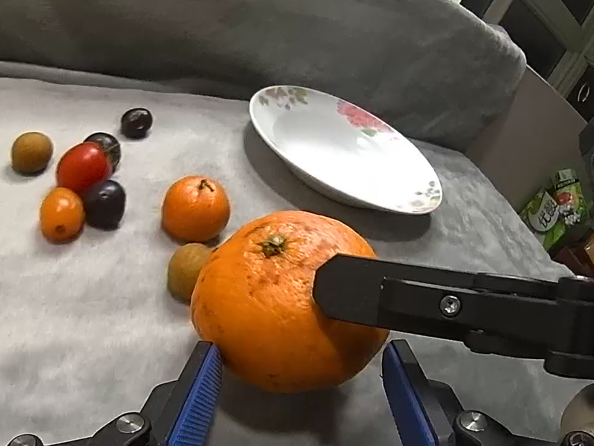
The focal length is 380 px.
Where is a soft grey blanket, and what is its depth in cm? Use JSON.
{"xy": [74, 346], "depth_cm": 13.5}
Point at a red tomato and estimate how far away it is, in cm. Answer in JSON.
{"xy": [84, 164], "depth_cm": 17.9}
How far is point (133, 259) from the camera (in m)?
0.18
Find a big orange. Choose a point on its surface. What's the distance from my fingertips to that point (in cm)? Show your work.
Where the fingertips would meet: pixel (302, 349), depth ≈ 13.1 cm
Big orange: pixel (253, 304), depth ≈ 11.6 cm
Forward = object depth − fingertip depth = 11.6 − 13.1 = -1.5 cm
Right of the fingertips ≈ -1.5 cm
Down from the fingertips ≈ -1.8 cm
Straight-line distance = √(forward² + right² + down²) = √((-1.5)² + (-1.5)² + (-1.8)²) = 2.8 cm
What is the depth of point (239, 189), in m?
0.26
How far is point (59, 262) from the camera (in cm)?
15.9
